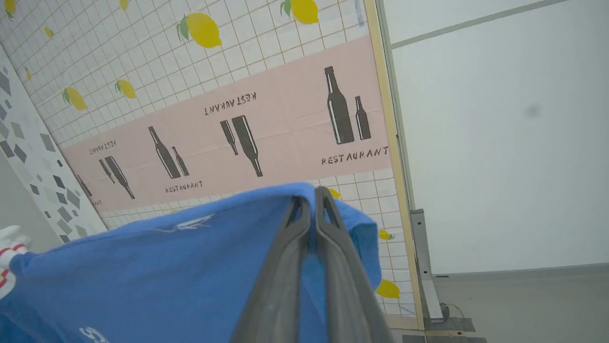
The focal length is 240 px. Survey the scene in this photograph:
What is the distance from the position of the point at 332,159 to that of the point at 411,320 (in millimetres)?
610

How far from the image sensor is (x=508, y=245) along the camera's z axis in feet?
2.535

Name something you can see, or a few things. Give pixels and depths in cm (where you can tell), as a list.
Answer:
- plain white wall (499, 142): 66.7 cm
- grey floor (523, 304): 75.4 cm
- garment (156, 280)
- metal post (424, 267): 83.4 cm

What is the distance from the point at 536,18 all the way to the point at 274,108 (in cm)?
68.2

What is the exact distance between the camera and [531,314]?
0.719 meters

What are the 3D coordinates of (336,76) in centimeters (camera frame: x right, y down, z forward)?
(7.5, -21.8, 54.8)

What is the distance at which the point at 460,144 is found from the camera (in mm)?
697

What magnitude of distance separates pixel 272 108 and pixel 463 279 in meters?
0.928

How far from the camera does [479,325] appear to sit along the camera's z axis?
742mm

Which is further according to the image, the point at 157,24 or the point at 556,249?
the point at 556,249

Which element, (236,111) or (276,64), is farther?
(236,111)

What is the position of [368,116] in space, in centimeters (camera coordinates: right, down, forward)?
(15.3, -12.7, 56.3)

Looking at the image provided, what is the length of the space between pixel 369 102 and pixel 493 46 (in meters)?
0.372

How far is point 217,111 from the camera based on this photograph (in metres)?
0.665

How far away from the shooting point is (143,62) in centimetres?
66.4

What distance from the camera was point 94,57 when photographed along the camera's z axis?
2.309 ft

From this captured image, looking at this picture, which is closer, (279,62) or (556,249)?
(279,62)

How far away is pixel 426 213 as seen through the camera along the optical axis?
809mm
